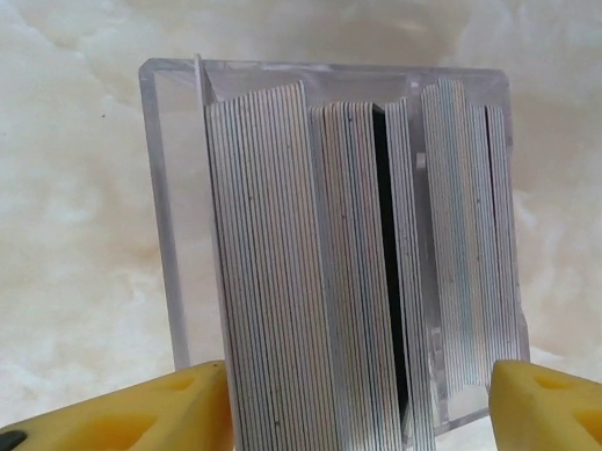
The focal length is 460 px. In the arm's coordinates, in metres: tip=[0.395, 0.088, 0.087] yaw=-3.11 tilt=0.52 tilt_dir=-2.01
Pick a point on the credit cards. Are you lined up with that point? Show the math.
Credit cards: pixel (363, 276)
Going straight down, the gripper lands at: (366, 382)
Error right in the picture ≈ -0.001 m
Error up in the picture ≈ 0.022 m
Picture right, in the arm's axes = (cos(yaw), sin(yaw)) = (cos(-3.11), sin(-3.11)) = (-1.000, -0.032)
Picture up, in the arm's axes = (-sin(yaw), cos(yaw)) = (0.032, -1.000)
Move = error right × picture right + error up × picture up = -0.001 × (-1.000, -0.032) + 0.022 × (0.032, -1.000) = (0.002, -0.022) m
New position = tip + move = (0.395, 0.088) + (0.002, -0.022) = (0.397, 0.066) m
Distance to move = √(0.002² + (-0.022)²) = 0.022 m
Lined up (within 0.02 m)? 0.022 ≥ 0.02, so no
